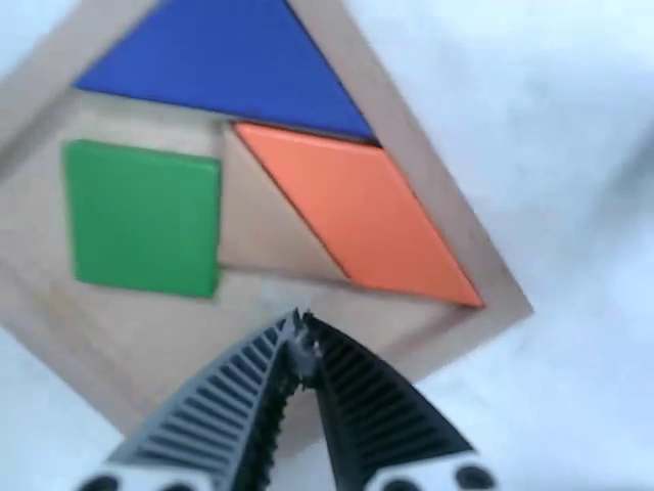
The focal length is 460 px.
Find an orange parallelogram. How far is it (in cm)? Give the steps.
Pixel: (358, 215)
Edge pixels: (321, 242), (404, 179)
Apparent size = sqrt((404 - 321)^2 + (242 - 179)^2) = 104 px
Physical size: about 2.5 cm
Distance from the camera = focal length * physical size / apparent size = 460 * 2.5 / 104 = 11.1 cm
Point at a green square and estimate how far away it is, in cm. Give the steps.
Pixel: (144, 219)
Edge pixels: (66, 208), (219, 229)
Apparent size = sqrt((219 - 66)^2 + (229 - 208)^2) = 154 px
Physical size: about 3.7 cm
Distance from the camera = focal length * physical size / apparent size = 460 * 3.7 / 154 = 11.1 cm
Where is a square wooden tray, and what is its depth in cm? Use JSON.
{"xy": [450, 235], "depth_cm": 11.5}
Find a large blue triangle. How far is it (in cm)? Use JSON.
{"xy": [226, 56], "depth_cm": 9.9}
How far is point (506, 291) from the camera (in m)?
0.120
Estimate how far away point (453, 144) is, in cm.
11.5
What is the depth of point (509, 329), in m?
0.133
